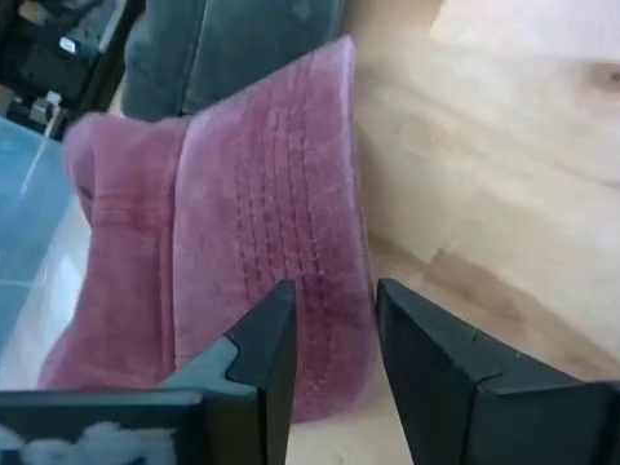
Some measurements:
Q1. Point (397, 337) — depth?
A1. 8.9 cm

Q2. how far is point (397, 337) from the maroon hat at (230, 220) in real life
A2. 7.5 cm

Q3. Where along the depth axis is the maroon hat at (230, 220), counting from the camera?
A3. 14.3 cm

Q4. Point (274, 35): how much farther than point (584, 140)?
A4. 8.2 cm

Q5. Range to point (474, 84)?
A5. 14.1 cm

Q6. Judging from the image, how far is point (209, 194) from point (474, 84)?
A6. 9.8 cm

